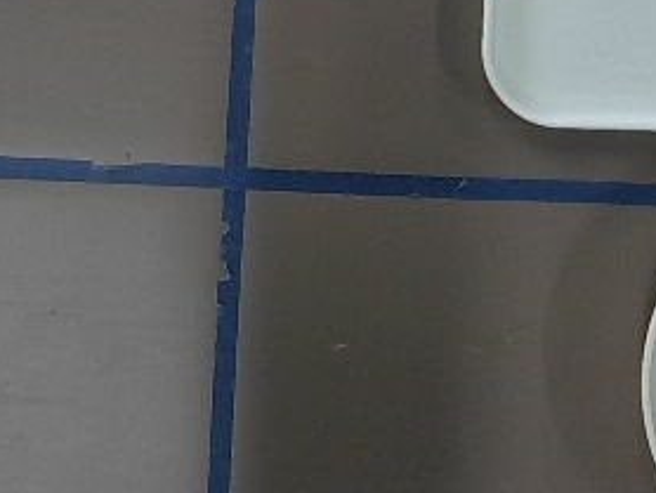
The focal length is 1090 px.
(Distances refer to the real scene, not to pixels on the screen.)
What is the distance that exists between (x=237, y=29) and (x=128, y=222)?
3.92 inches

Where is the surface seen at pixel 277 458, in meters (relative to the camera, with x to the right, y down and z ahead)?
(-0.024, 0.097, 0.510)

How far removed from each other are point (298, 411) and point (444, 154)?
13.4 centimetres

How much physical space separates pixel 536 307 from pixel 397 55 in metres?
0.13

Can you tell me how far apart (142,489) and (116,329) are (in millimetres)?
75

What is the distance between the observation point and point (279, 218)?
0.49 meters

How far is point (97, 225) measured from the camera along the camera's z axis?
19.13 inches

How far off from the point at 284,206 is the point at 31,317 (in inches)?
4.93

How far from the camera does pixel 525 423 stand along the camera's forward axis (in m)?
0.52

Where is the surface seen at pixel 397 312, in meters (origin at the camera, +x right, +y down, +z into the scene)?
(0.031, 0.029, 0.506)

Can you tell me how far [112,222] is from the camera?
48.6 cm

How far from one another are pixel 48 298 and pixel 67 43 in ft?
0.38

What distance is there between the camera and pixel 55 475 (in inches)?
19.68

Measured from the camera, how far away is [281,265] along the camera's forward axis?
498mm

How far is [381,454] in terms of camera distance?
0.52m

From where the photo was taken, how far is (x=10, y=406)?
493mm

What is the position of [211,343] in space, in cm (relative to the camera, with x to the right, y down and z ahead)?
(-5.3, 4.4, 49.9)

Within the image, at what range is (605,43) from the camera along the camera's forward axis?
0.50m
